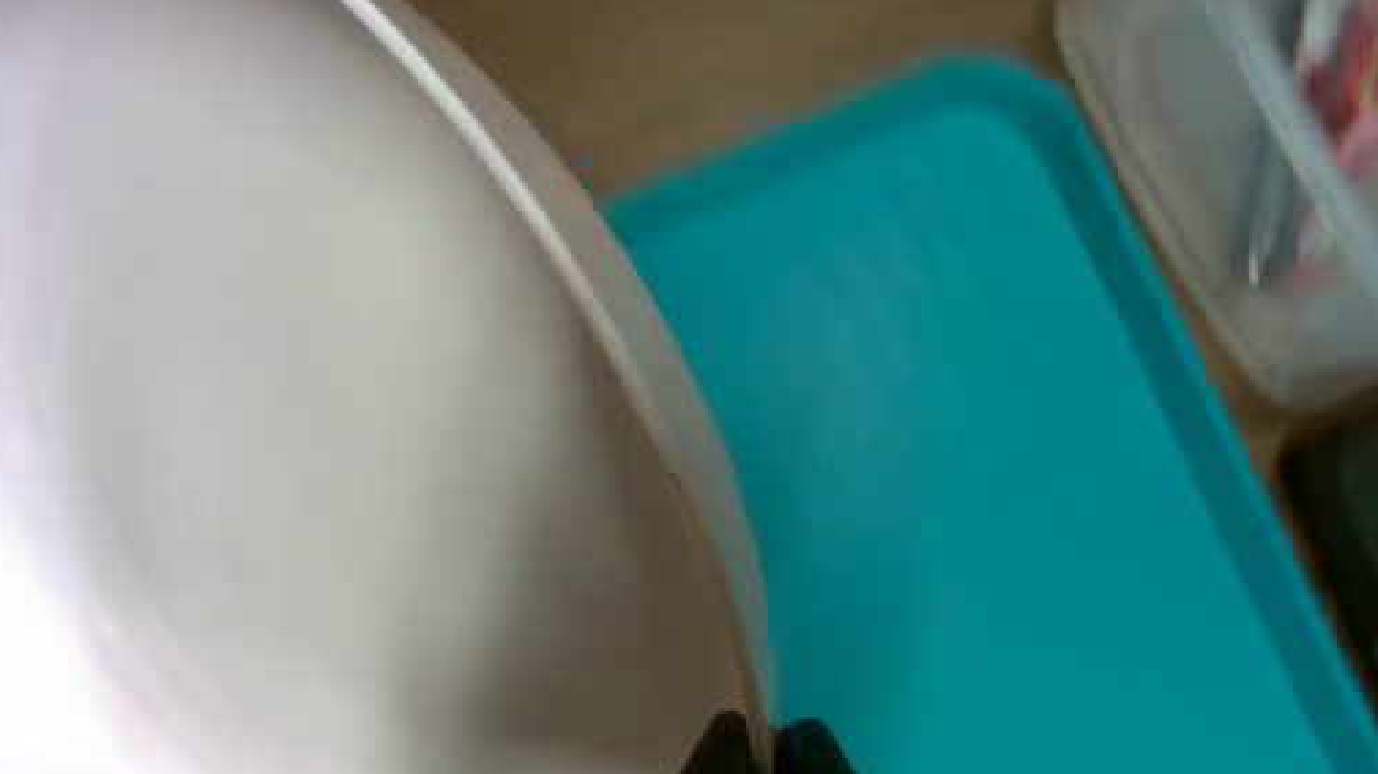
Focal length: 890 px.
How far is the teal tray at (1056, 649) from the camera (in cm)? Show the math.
True size ≈ 19.0 cm
Edge pixels: (782, 688), (1248, 465)
Size in pixels = √((1248 − 782)² + (688 − 465)²) = 517 px
Depth = focal length × true size ÷ size in pixels = 890 × 19.0 ÷ 517 = 32.7 cm
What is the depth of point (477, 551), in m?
0.095
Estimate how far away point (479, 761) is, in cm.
11.3
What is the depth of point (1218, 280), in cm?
33.7
